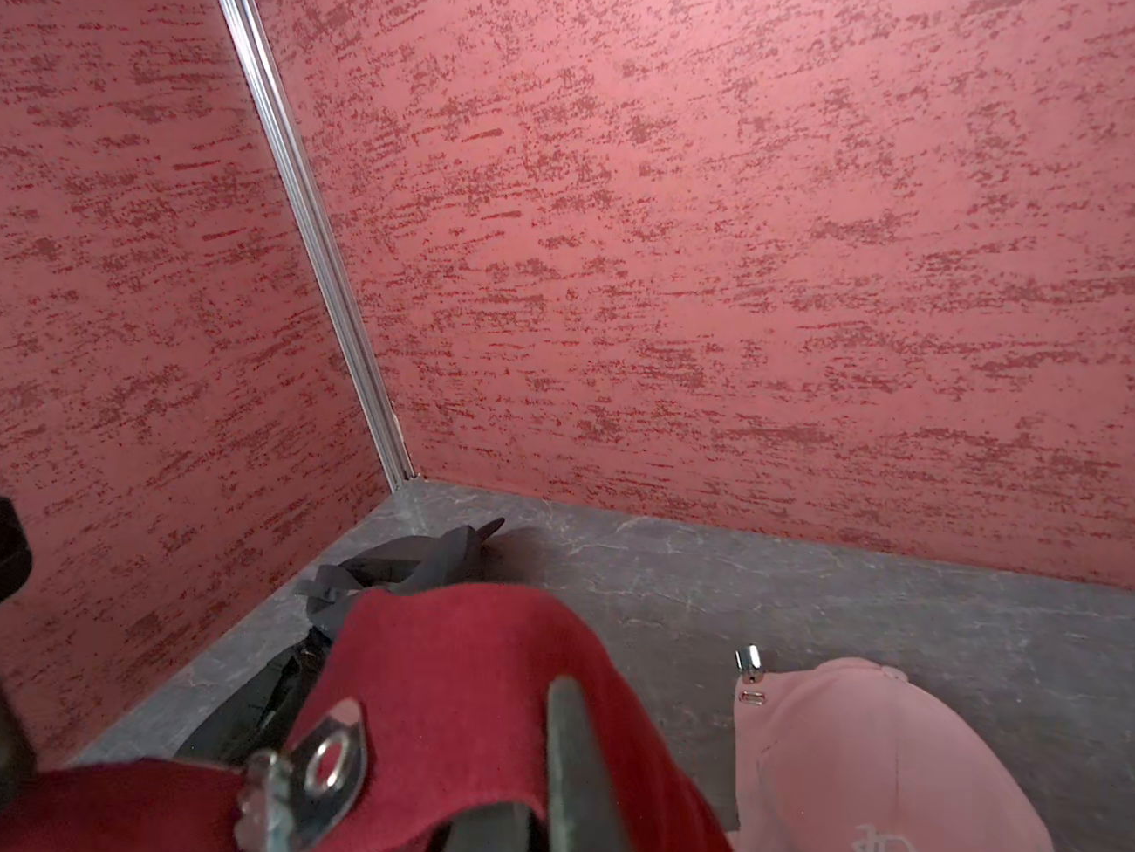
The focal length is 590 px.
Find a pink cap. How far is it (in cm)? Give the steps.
Position in the image: (885, 787)
Opposite edges: (735, 781), (1015, 781)
Span in the image = 1015 - 735 = 280 px
Real span ≈ 17.2 cm
Depth = focal length × real span / span in the image = 590 × 17.2 / 280 = 36.2 cm
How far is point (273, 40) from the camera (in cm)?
81.6
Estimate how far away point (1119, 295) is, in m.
0.431
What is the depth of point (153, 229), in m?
0.747
